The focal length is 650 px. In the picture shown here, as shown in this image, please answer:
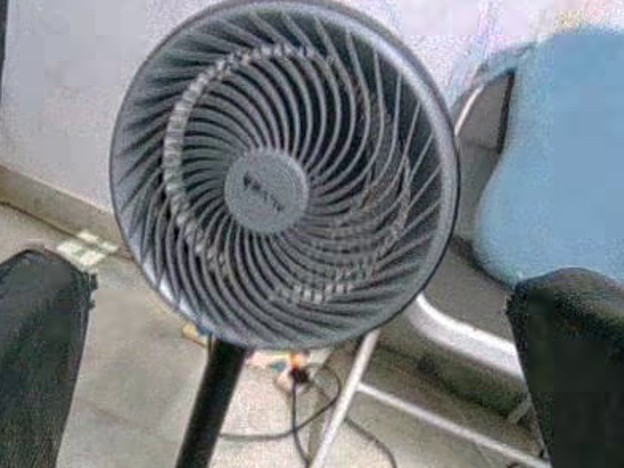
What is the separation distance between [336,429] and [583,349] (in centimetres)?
102.9

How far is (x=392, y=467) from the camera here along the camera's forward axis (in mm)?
1153

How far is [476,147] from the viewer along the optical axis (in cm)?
113.0

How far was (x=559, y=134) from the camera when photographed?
3.473ft

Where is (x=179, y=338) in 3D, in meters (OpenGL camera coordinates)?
(-0.262, -0.206, -1.244)

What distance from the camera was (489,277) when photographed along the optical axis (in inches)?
43.02

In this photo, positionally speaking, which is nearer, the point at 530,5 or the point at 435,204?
the point at 435,204

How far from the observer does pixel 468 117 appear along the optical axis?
3.666 ft

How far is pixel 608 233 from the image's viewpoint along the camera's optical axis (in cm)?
105.9

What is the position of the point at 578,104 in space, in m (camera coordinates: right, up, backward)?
(0.416, 0.203, -1.059)

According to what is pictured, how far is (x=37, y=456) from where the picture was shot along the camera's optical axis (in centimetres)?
7.6

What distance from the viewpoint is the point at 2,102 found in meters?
1.322

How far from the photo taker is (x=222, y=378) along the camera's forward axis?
66.5 centimetres

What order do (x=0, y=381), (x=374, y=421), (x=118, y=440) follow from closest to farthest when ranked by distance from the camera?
(x=0, y=381) → (x=118, y=440) → (x=374, y=421)

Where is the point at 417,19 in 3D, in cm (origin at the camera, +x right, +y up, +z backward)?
(18.0, 36.8, -114.3)

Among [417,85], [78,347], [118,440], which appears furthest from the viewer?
[118,440]

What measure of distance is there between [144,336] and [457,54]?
2.525 feet

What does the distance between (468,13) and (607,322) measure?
113.4 centimetres

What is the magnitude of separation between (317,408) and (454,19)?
0.735 metres

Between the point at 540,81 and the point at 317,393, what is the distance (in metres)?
0.675

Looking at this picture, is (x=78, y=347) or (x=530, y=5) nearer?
(x=78, y=347)

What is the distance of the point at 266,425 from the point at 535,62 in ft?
2.488

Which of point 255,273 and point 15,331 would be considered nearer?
point 15,331
